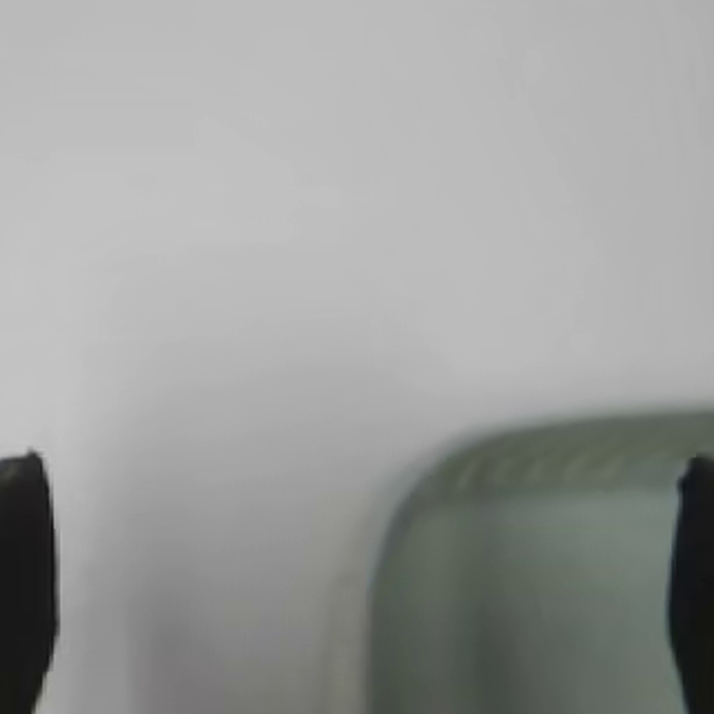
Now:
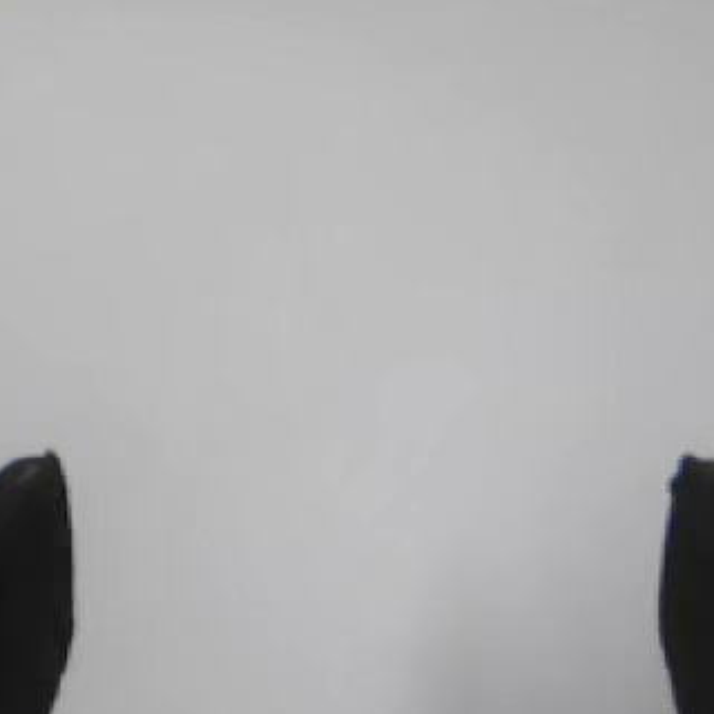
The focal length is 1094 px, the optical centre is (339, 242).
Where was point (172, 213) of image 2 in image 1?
out of view
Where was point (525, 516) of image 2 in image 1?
out of view
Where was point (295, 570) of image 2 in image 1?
out of view
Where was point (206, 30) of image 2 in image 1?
out of view
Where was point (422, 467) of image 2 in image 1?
out of view
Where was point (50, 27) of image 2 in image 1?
out of view
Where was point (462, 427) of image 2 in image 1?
out of view
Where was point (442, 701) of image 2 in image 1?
out of view
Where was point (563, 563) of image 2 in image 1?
out of view
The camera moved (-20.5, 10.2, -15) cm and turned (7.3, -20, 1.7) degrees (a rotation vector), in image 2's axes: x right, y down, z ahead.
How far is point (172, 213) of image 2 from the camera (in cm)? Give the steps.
In image 1: out of view, so can't triangulate
Depth by eye ≈ 48.6 cm
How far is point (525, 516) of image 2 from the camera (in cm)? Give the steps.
In image 1: out of view, so can't triangulate
Depth by eye ≈ 42.5 cm
